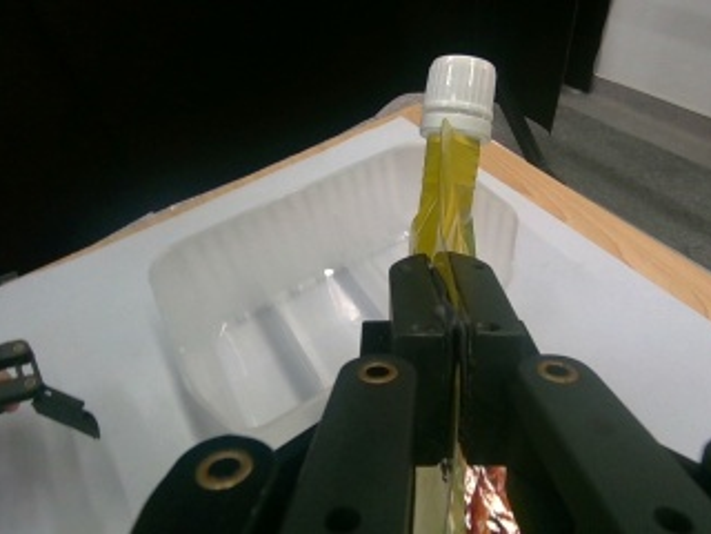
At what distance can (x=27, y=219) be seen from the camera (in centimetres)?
123.3

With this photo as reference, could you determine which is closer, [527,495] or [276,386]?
[527,495]

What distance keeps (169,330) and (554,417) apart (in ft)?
0.94

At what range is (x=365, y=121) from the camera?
1608 mm

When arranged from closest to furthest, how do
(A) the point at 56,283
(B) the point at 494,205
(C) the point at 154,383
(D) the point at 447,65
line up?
(D) the point at 447,65
(B) the point at 494,205
(C) the point at 154,383
(A) the point at 56,283

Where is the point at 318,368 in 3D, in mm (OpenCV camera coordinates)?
(-27, 77, 373)

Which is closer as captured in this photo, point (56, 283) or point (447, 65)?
point (447, 65)

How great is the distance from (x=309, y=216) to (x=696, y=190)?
4.706ft

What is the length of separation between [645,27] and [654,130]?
1.087 ft

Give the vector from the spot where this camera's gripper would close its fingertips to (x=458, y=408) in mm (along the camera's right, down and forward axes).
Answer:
(0, 16, -29)

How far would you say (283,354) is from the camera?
15.16 inches

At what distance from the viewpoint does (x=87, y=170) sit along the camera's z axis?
123.3cm

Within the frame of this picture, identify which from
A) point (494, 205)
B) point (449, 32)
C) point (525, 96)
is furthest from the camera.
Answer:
point (449, 32)

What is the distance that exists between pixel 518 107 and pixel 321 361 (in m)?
1.34

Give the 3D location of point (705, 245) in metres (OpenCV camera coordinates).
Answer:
(0.930, -0.057, 1.203)

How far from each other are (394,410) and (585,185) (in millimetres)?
1570

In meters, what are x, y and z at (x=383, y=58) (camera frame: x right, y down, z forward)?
(0.088, -0.639, 1.479)

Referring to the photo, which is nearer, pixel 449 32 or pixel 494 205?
pixel 494 205

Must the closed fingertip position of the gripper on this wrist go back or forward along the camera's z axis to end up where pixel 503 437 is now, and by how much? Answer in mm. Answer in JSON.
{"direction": "back", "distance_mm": 33}

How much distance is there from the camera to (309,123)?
1.49 metres

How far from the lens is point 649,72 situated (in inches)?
61.64

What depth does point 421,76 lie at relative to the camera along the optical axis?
1609 mm

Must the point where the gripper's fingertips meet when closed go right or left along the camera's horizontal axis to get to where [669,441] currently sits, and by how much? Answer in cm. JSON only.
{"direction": "right", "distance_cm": 18.2}

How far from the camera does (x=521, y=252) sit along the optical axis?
41.9 centimetres

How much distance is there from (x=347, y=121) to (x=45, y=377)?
1308mm

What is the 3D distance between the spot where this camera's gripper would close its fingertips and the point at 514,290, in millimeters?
303

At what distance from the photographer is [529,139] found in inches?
57.45
